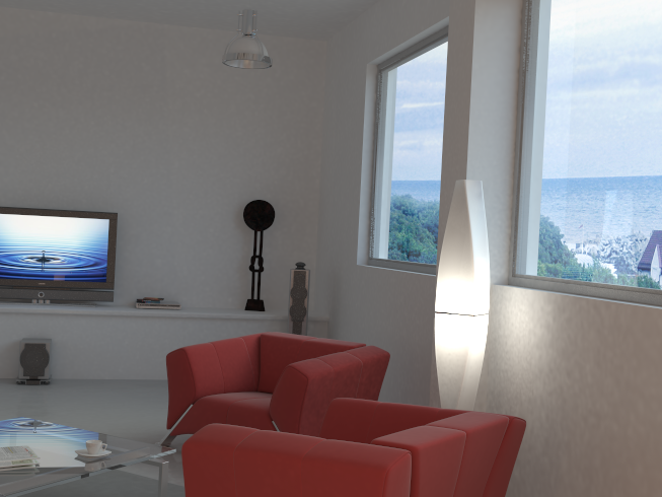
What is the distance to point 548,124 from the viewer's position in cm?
506

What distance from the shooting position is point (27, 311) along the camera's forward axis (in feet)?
26.8

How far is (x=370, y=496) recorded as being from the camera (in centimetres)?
293

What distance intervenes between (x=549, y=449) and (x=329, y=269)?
4541 mm

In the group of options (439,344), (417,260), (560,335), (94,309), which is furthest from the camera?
(94,309)

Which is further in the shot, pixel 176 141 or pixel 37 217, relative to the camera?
pixel 176 141

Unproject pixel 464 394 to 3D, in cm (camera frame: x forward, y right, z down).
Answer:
(486, 72, 78)

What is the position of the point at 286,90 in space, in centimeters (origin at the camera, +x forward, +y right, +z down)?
(939, -47, -165)

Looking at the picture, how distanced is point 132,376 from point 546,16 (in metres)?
5.21

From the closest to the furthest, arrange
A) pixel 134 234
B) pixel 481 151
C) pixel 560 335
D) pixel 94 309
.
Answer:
pixel 560 335 → pixel 481 151 → pixel 94 309 → pixel 134 234

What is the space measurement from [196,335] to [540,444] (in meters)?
4.57

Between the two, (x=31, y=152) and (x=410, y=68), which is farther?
(x=31, y=152)

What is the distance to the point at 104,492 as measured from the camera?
4.78m

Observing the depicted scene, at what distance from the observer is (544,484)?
4.66 metres

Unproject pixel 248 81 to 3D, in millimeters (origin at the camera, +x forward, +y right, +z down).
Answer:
(9287, -851, -1727)

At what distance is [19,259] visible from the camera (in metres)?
8.51

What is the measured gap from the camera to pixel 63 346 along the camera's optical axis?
27.2 ft

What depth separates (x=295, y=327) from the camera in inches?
336

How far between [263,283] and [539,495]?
5.09 metres

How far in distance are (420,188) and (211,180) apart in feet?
9.71

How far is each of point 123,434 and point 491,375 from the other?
2587 millimetres

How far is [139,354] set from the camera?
8478 mm

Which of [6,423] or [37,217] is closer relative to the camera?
[6,423]
